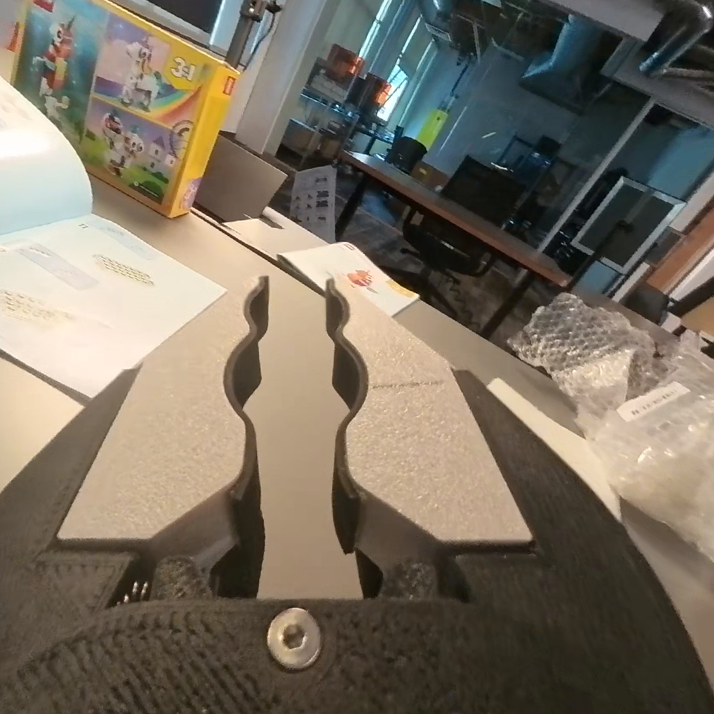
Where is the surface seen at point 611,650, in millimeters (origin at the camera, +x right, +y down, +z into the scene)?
(28, 33, 60)

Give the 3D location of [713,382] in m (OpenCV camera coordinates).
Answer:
(0.278, 0.016, 0.409)

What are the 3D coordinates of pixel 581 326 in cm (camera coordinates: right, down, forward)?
(23.5, -3.8, 52.9)

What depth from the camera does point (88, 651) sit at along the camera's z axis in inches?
1.91

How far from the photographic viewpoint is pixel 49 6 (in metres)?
0.340

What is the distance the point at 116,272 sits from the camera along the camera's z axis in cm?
28.6

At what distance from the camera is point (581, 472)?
400 mm

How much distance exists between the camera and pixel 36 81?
0.365m

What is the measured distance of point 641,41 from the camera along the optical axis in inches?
157.38

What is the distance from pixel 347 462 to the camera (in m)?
0.077

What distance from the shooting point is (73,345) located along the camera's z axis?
0.708 feet

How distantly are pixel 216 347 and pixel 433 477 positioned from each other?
0.053 meters

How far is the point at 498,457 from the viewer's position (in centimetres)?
8.1
